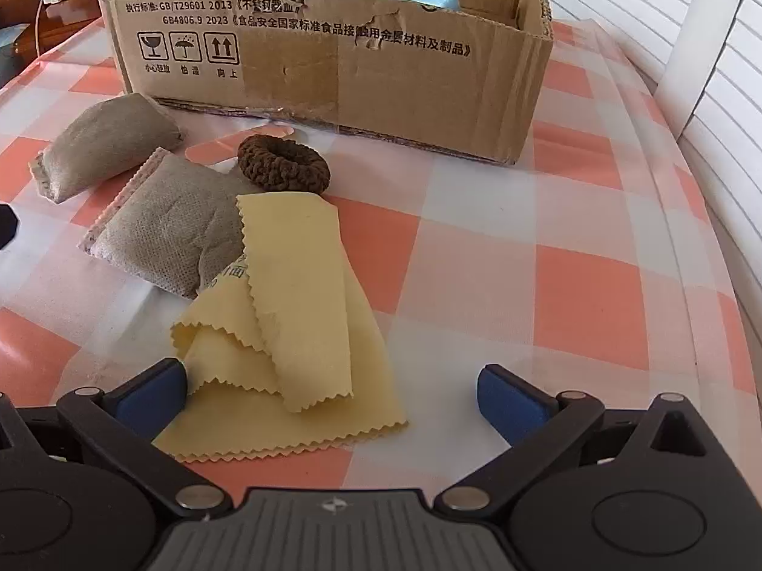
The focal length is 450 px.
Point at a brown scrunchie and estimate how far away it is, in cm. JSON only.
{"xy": [283, 164], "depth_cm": 19.0}
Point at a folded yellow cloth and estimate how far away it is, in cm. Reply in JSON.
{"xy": [289, 308], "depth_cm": 15.1}
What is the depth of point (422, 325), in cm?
17.0
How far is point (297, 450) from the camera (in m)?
0.138
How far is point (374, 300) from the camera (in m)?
0.177
